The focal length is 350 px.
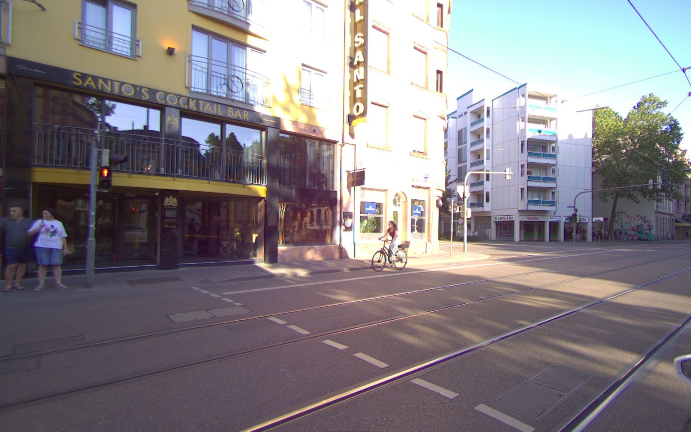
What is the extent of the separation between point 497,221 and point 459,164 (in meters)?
10.1

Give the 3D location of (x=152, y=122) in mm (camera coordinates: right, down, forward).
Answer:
(-6146, -2891, 11135)

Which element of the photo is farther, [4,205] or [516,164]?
[516,164]

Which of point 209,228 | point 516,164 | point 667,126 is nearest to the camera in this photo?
point 209,228

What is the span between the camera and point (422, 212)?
19.9 m

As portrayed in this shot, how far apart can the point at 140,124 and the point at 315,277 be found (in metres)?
7.07

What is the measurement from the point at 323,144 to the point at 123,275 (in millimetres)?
8953

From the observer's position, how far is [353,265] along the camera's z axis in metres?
12.8

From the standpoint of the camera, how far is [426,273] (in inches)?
429

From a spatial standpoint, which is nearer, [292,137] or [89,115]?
[89,115]

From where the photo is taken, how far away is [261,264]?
481 inches

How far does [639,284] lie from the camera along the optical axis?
30.2ft

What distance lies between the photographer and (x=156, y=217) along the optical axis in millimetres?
11093

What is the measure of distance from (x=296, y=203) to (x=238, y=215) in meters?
2.84

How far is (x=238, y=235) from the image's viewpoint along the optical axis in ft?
52.9

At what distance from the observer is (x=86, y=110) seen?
1012 centimetres

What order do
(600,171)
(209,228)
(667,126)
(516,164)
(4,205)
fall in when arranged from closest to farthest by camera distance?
(4,205) → (209,228) → (516,164) → (667,126) → (600,171)

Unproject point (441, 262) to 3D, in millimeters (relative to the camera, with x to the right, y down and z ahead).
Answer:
(3731, 1695, 14112)

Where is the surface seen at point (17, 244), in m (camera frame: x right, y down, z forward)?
(-7.35, 0.55, 7.89)

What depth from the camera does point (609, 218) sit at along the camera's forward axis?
5228 centimetres

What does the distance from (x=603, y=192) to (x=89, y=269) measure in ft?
226

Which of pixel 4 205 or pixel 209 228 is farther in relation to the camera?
pixel 209 228

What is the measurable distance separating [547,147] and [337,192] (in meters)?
39.5
